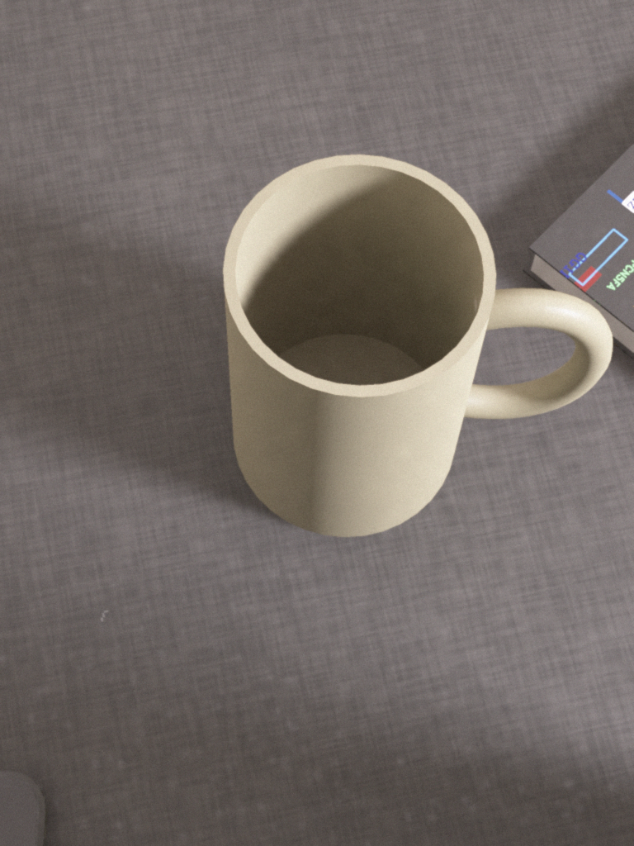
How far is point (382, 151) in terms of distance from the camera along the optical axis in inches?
21.77

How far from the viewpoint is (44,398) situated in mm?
516

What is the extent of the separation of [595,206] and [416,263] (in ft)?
0.289

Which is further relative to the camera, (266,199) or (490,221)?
(490,221)

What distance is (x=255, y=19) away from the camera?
57.2 cm

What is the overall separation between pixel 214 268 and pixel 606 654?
0.169 metres

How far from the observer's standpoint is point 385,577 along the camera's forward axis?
0.497 m

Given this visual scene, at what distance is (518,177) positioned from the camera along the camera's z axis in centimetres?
55.0

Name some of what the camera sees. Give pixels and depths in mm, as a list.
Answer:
- mug [373,315]: 508 mm

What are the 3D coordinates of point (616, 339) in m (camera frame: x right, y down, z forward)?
(0.093, -0.026, 0.527)

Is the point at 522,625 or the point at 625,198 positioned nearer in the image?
the point at 522,625

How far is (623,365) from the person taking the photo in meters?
0.525

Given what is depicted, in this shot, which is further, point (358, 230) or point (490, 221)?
point (490, 221)

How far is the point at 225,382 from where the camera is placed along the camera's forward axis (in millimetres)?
520

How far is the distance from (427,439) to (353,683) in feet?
0.266

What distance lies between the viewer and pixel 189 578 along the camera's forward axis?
495 millimetres

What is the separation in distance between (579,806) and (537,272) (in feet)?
0.544

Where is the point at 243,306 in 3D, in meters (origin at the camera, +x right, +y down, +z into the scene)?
(-0.020, -0.031, 0.456)
